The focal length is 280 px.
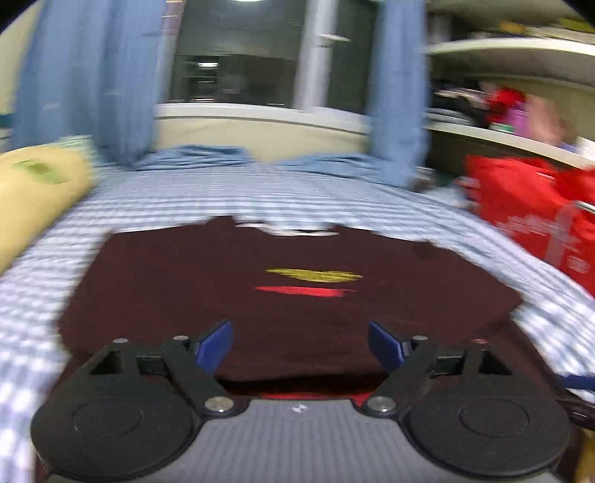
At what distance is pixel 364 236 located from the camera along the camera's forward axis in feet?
1.748

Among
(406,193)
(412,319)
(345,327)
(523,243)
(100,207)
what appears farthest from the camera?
(406,193)

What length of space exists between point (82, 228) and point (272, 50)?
4.639ft

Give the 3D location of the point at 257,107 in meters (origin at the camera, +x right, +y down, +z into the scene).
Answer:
(-0.230, -0.785, 1.284)

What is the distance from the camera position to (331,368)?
21.2 cm

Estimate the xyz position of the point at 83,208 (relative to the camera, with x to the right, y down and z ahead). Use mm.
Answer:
(-566, -128, 543)

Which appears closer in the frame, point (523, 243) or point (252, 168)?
point (523, 243)

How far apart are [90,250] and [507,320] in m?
0.645

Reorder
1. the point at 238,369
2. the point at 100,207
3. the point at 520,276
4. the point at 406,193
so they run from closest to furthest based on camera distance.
the point at 238,369, the point at 520,276, the point at 100,207, the point at 406,193

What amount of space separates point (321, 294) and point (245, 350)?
0.126m

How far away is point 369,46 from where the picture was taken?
132.5 centimetres

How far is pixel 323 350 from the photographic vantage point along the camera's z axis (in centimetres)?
23.4

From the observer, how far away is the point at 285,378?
0.652 feet

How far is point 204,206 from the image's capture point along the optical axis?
613 millimetres

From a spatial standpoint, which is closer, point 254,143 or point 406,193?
point 406,193

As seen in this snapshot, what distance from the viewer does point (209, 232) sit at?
0.451m

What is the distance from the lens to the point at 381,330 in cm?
12.2

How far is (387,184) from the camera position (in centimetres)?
122.7

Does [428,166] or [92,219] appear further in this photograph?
[428,166]

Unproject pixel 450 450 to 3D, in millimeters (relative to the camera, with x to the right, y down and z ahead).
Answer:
(30, 39, 39)

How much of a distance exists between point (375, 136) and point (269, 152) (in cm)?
57.5

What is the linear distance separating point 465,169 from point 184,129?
1.529 meters

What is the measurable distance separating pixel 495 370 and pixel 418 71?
1585 millimetres
